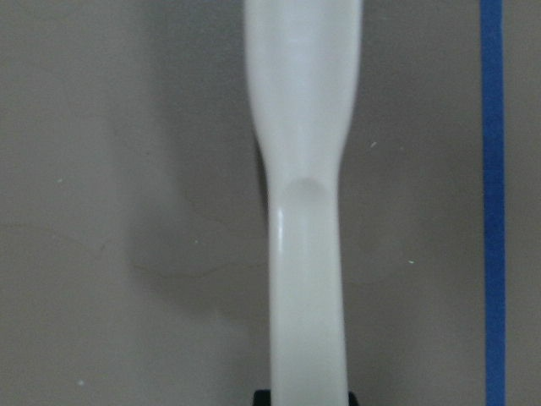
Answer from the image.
<question>How far away from the viewer does the point at 167,218 sit?</question>
<answer>18.8 centimeters</answer>
<question>If I'm looking through this camera, how far away is the point at 248,300?</question>
<answer>19.3 centimeters</answer>
<question>Estimate depth: the point at 180,211.</question>
<answer>18.8 centimeters</answer>
<question>10 centimeters — is the point at 439,110 closer than that to the camera? Answer yes or no.</question>
<answer>no</answer>
